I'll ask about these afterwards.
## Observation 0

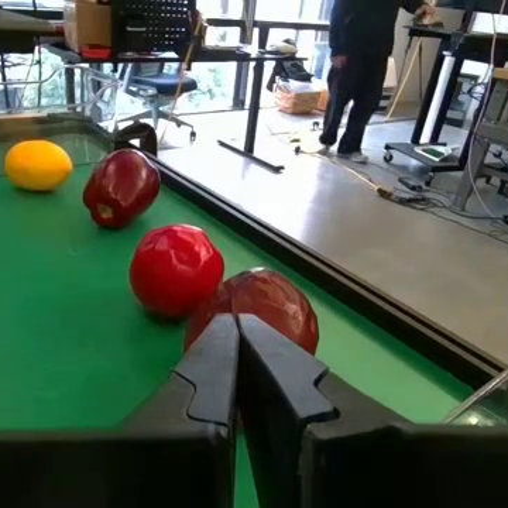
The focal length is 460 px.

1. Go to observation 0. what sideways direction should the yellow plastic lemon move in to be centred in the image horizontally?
right
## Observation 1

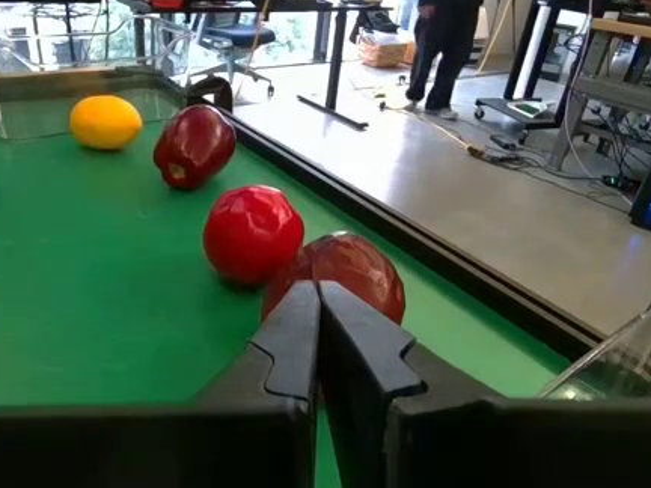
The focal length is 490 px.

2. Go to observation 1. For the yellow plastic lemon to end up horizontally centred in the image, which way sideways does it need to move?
right
